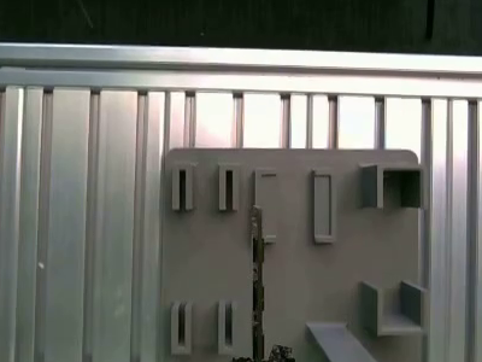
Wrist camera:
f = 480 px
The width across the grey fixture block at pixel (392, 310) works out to 5.0 cm.
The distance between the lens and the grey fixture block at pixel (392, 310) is 38.3 cm.
